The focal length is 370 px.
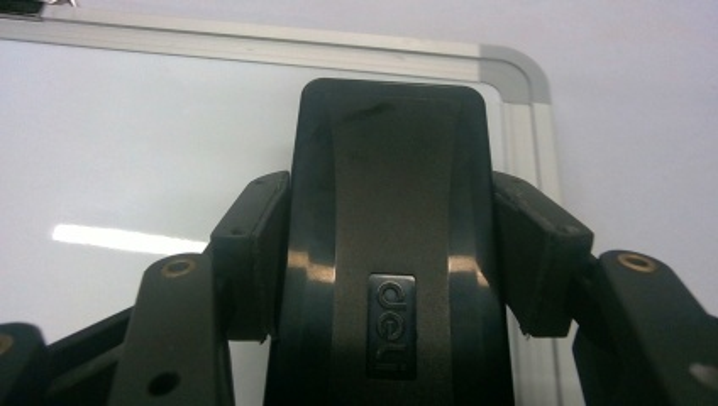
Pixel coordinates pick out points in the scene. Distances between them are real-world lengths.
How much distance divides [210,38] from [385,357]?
0.448 ft

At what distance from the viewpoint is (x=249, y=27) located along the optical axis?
146 mm

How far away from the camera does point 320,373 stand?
0.070 meters

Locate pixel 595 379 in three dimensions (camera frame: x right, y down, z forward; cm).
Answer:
(4.2, 3.1, 6.4)

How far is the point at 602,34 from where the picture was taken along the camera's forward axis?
0.162 metres

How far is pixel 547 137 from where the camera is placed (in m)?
0.131

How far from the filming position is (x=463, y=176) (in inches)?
3.38

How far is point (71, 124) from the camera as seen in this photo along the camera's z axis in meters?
0.130

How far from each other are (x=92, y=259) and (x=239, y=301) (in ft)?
0.234

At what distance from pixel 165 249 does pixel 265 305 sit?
58 millimetres

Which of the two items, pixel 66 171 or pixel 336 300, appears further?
pixel 66 171

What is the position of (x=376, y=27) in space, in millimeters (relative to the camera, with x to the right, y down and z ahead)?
(8, -75, 157)

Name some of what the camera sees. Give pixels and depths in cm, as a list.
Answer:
- black eraser [390, 246]: 7.9 cm
- board [127, 134]: 12.9 cm

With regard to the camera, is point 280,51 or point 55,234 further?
point 280,51

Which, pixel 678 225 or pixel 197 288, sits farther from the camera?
pixel 678 225

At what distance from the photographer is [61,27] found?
14.4 cm

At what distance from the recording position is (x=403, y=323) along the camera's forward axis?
73 mm
